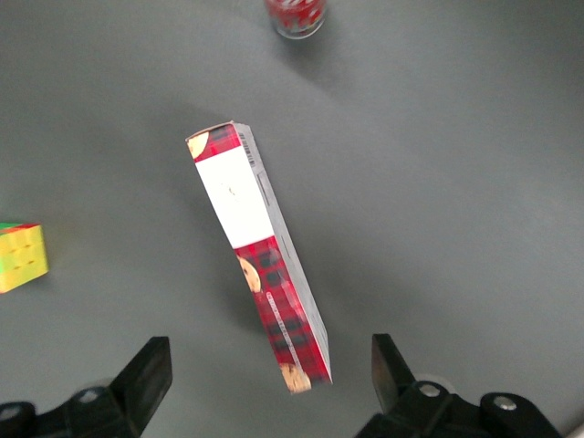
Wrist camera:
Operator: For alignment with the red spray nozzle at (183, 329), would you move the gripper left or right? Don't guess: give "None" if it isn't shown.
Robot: None
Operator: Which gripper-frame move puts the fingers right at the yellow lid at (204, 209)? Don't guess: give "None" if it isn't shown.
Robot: None
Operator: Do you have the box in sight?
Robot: yep
